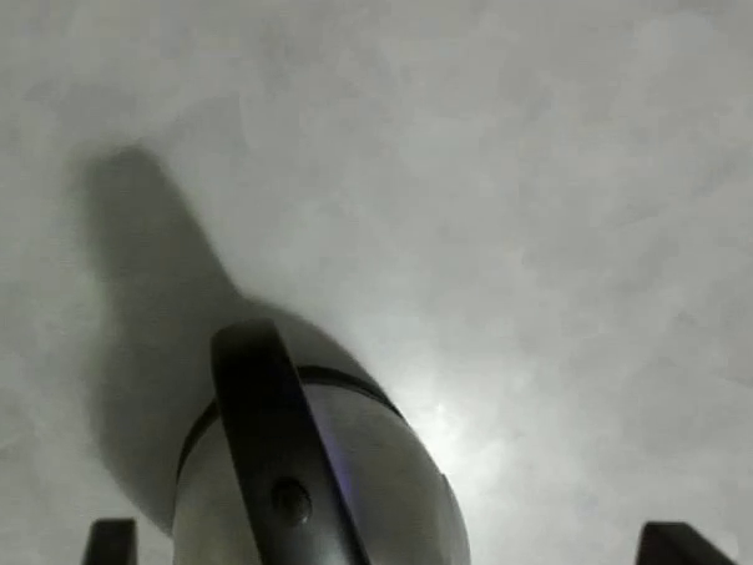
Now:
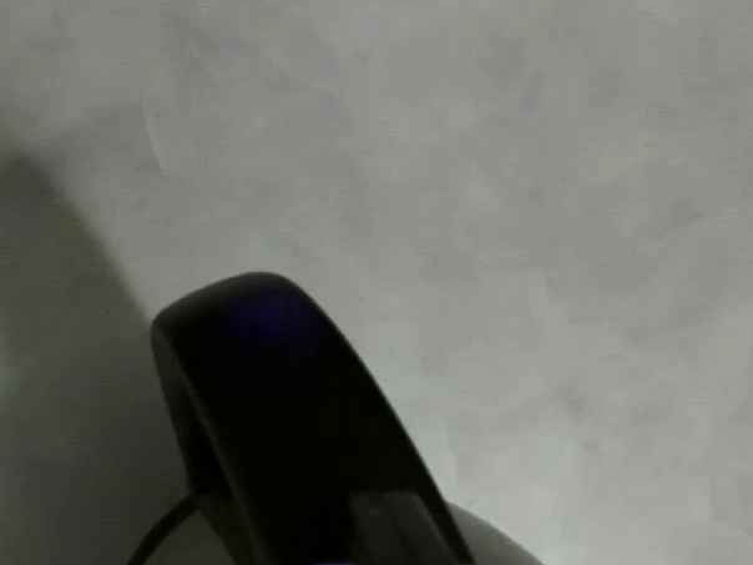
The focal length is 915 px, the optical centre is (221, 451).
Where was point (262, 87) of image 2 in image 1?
[328, 89]
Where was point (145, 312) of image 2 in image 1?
[218, 256]
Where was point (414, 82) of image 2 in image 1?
[445, 93]
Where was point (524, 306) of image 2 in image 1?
[503, 270]
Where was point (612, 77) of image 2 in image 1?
[602, 100]
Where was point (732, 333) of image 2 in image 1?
[660, 305]
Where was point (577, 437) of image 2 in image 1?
[528, 368]
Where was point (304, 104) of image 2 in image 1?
[359, 104]
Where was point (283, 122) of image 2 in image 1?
[341, 117]
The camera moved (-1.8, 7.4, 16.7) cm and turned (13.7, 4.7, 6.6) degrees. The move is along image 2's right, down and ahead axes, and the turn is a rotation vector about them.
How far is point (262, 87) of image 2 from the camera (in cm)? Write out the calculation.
In image 1: (328, 89)
Lens distortion: small
Without the rotation = (328, 89) rotated by (-13.7, -4.7, -6.6) degrees = (221, 320)
Disparity in y = 320 - 87 = 233 px
Pixels from centre = 320 - 451 = -131 px
Depth = (focal length · move down - pixels from centre · move ahead) / disparity = (915 · 7.4 - (-131) · 16.7) / 233 = (6771 - (-2187.7)) / 233 = 8958.7 / 233 = 38.4 cm
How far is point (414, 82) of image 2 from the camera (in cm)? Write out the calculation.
In image 1: (445, 93)
Lens distortion: small
Without the rotation = (445, 93) rotated by (-13.7, -4.7, -6.6) degrees = (328, 314)
Disparity in y = 314 - 82 = 232 px
Pixels from centre = 314 - 451 = -137 px
Depth = (focal length · move down - pixels from centre · move ahead) / disparity = (915 · 7.4 - (-137) · 16.7) / 232 = (6771 - (-2287.9)) / 232 = 9058.9 / 232 = 39.0 cm
